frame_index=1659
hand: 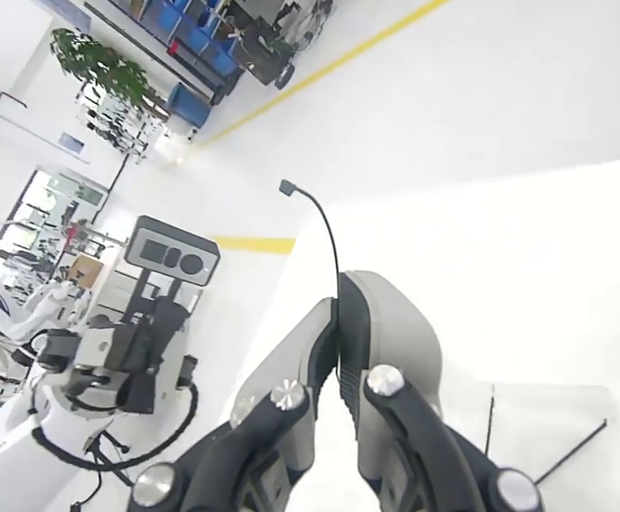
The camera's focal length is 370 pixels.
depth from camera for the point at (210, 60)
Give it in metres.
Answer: 5.00 metres, roughly.
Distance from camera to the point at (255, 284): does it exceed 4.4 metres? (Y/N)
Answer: N.
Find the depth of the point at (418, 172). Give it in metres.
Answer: Maybe 1.62 metres.
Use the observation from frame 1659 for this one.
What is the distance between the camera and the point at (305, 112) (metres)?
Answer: About 2.97 metres.
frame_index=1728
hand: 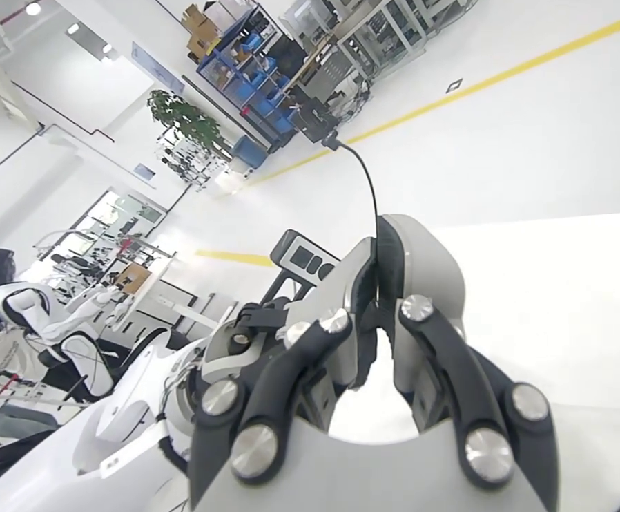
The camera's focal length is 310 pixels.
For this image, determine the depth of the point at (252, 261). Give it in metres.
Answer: Approximately 3.29 metres.
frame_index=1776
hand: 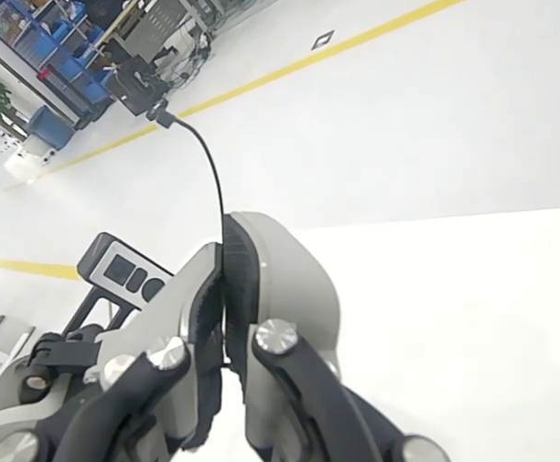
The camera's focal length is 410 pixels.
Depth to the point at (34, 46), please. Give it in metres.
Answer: Roughly 4.40 metres from the viewpoint.
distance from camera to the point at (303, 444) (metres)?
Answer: Roughly 0.08 metres.
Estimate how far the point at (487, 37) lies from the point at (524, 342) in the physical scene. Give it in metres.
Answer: Somewhere around 1.71 metres.
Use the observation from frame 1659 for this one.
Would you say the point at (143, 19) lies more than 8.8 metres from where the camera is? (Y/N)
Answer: N.
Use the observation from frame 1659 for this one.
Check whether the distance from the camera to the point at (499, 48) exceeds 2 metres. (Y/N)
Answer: N.
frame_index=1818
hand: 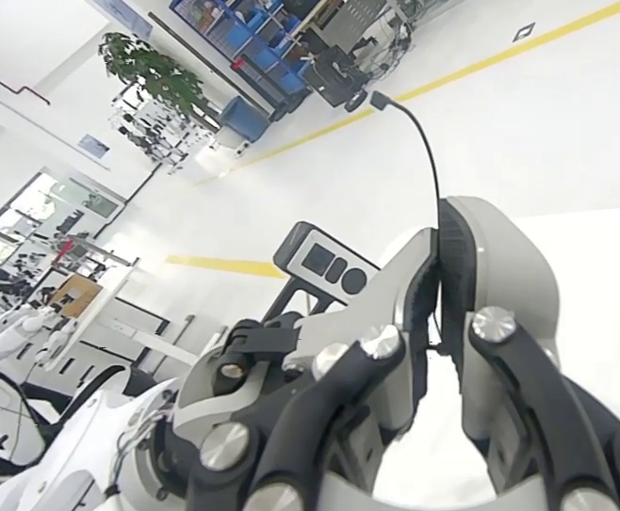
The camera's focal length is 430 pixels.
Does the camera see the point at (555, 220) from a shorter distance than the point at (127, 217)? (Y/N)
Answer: Y.
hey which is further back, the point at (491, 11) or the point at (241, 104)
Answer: The point at (241, 104) is deeper.
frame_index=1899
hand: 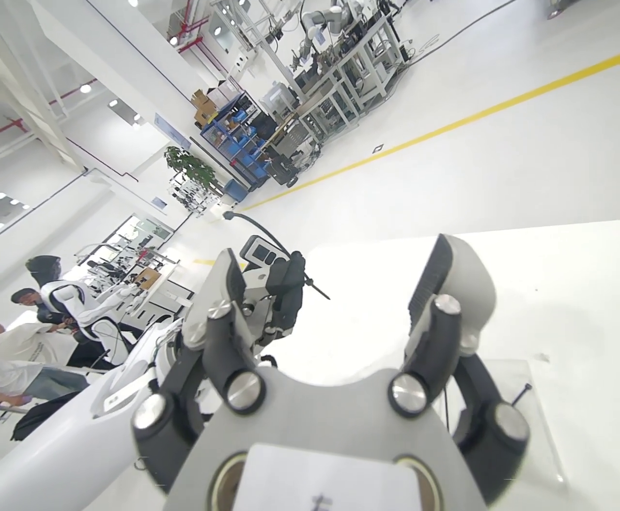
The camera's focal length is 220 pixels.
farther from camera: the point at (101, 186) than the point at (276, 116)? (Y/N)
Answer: Y.
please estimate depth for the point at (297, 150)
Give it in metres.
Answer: Roughly 4.27 metres.
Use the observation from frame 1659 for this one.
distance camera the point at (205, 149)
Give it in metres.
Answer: I'd say 4.98 metres.
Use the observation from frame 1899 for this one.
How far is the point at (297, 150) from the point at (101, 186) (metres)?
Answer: About 5.03 metres, straight-line.
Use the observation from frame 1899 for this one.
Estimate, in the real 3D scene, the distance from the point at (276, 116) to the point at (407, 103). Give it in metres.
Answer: roughly 2.41 metres
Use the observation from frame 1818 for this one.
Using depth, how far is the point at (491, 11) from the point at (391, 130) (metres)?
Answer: 1.12 metres
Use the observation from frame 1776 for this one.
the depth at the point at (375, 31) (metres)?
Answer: 2.21 metres from the camera.
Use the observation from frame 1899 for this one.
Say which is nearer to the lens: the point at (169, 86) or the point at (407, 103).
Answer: That would be the point at (407, 103).
